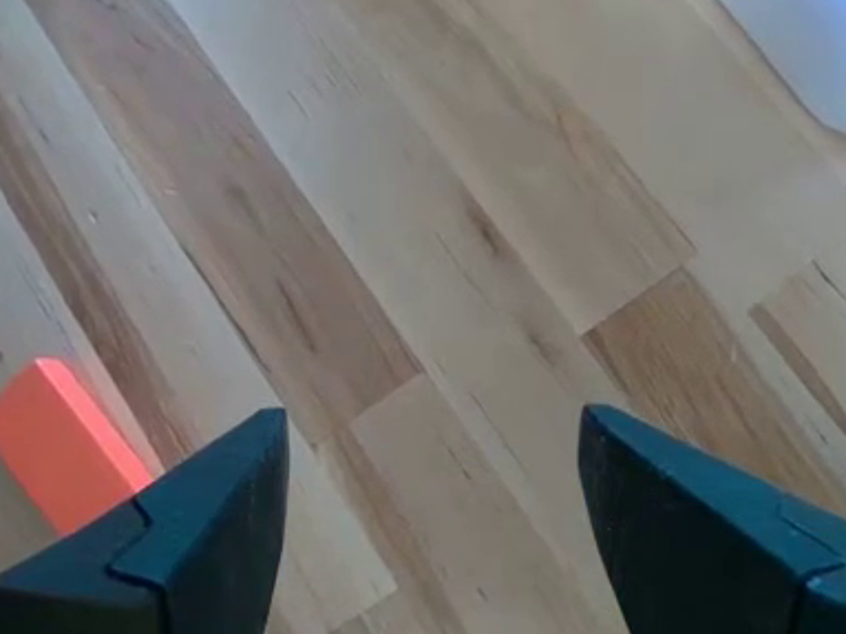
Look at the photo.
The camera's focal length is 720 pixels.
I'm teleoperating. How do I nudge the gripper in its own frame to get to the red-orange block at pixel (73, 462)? 4.1 in to the left, 2.6 in down, 3.7 in forward
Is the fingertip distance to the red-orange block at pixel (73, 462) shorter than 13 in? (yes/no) yes
